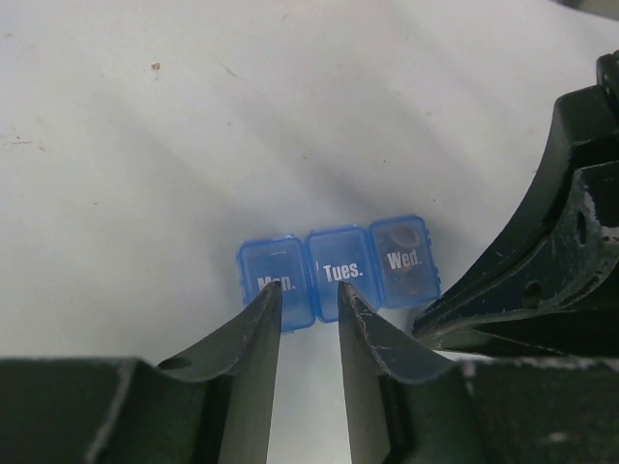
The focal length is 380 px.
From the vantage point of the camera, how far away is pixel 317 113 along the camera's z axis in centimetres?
19.6

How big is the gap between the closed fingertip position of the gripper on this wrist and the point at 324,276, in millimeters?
11

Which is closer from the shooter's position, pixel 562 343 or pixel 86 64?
pixel 562 343

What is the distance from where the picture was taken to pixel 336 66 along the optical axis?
0.666 ft

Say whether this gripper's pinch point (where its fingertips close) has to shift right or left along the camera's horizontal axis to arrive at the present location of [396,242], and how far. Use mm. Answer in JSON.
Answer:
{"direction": "right", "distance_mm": 39}

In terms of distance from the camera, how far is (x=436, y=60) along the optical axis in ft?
0.70

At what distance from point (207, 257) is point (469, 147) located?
151mm

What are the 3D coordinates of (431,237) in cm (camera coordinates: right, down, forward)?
(6.1, 0.1, 19.4)

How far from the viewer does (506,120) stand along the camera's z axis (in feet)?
0.71

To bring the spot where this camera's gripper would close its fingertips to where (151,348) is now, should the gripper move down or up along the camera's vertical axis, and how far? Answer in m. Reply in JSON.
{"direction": "down", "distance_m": 0.031}

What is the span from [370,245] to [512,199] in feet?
0.32

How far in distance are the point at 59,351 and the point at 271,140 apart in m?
0.13

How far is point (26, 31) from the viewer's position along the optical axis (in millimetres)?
178

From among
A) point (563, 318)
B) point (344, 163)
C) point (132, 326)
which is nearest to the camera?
point (563, 318)

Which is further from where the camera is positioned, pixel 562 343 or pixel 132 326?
pixel 132 326

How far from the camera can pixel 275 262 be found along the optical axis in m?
0.15

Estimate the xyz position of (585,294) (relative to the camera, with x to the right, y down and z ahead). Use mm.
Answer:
(70, 15, 96)

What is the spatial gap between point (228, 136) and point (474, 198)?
0.434ft

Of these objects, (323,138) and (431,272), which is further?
(323,138)

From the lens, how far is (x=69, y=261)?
16.1cm

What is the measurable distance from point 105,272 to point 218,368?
4.72 inches

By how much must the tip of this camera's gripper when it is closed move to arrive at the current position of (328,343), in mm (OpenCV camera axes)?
(9, 32, 25)

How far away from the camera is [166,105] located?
0.18 meters

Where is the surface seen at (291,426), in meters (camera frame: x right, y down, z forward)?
(-0.009, 0.084, 0.164)

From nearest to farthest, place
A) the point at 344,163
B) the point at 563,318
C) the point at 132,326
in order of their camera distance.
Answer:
1. the point at 563,318
2. the point at 132,326
3. the point at 344,163

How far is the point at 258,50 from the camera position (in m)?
0.20

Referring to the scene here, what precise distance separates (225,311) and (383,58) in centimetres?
15.9
